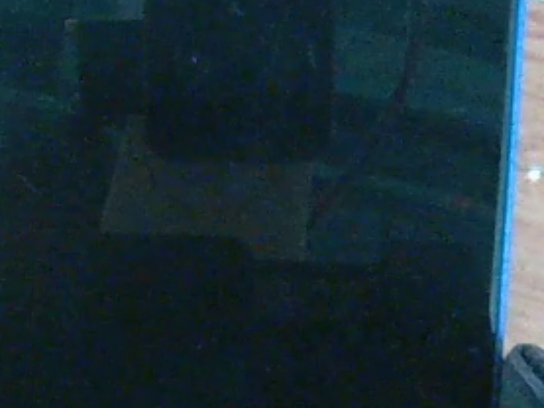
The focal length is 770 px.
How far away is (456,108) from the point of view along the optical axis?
0.090 metres

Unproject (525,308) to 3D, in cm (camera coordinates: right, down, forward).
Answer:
(3.3, 1.3, 10.8)

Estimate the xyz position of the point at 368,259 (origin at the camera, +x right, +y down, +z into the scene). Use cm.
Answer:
(1.1, 0.6, 9.2)

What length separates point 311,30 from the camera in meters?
0.086

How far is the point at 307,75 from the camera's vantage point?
0.087 metres

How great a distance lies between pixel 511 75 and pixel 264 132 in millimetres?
29

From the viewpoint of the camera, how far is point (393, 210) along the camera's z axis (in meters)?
0.091

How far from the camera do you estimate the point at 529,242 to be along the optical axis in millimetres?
107

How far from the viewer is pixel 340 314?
92mm

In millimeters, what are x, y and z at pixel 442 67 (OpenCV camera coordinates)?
(19, -16, 89)

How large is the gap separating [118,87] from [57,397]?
1.44 inches

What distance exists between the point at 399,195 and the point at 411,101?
0.036 ft

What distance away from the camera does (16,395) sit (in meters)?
0.089

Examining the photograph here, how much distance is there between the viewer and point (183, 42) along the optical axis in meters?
0.085

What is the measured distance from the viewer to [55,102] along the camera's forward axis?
8.5 cm

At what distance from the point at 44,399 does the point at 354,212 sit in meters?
0.042

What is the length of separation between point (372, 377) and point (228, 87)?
0.038 m

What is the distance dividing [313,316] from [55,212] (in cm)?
3.2
